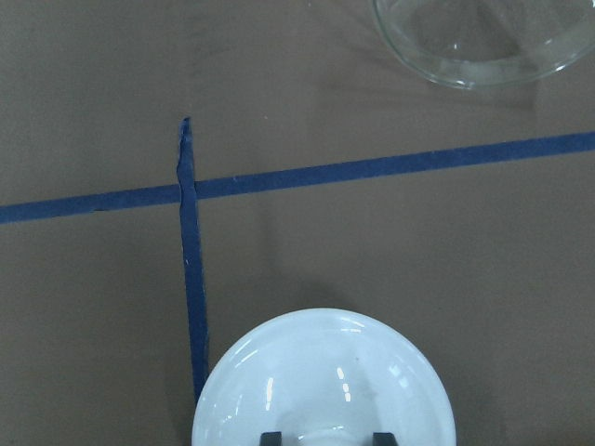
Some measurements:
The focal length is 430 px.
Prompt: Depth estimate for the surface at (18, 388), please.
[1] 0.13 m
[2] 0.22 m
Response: [2]

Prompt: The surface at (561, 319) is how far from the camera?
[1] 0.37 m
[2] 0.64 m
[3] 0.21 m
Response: [3]

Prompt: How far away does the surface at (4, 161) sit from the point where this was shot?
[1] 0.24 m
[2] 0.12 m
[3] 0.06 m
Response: [1]

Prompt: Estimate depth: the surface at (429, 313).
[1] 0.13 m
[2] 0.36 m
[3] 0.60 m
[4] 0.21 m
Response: [4]

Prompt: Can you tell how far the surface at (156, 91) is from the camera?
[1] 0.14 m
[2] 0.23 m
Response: [2]

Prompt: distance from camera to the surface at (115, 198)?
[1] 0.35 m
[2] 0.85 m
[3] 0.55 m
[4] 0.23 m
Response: [4]

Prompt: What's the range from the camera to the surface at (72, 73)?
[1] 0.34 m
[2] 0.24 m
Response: [2]

